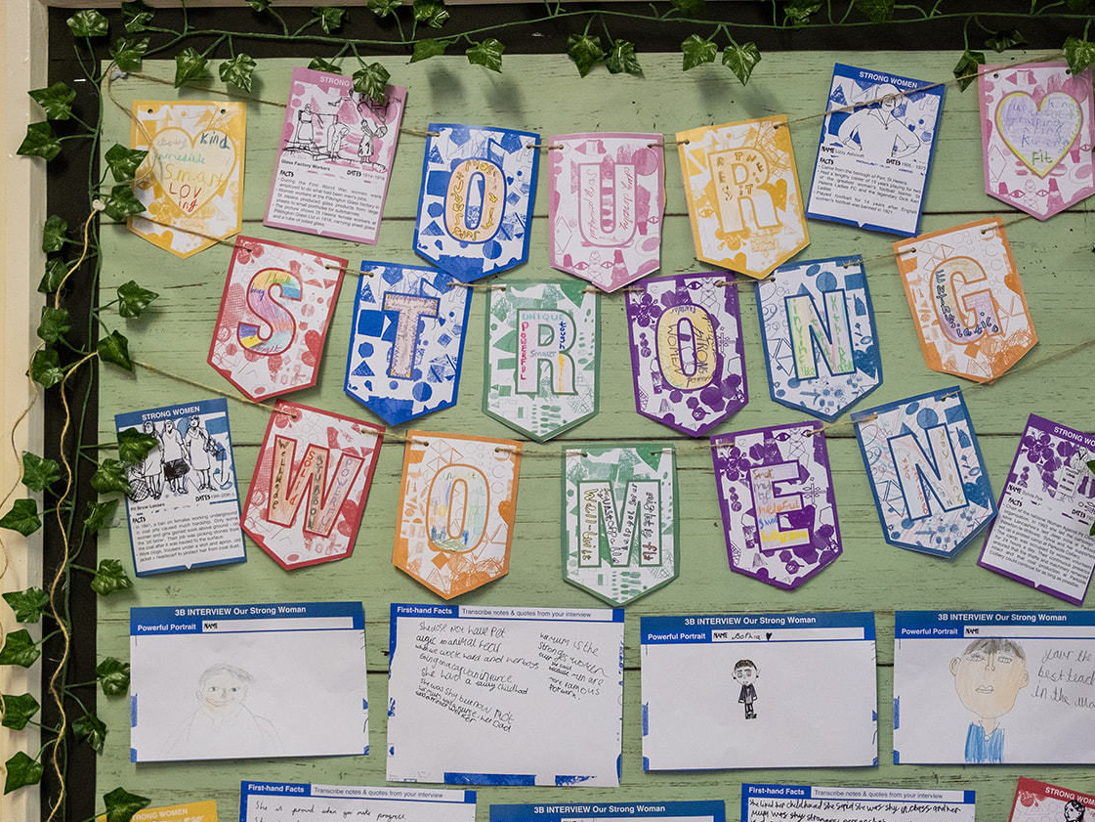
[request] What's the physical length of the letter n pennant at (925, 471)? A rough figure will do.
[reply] Probably 0.2m.
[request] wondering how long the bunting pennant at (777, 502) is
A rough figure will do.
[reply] Probably 0.2m.
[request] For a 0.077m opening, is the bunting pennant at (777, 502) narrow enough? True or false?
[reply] false
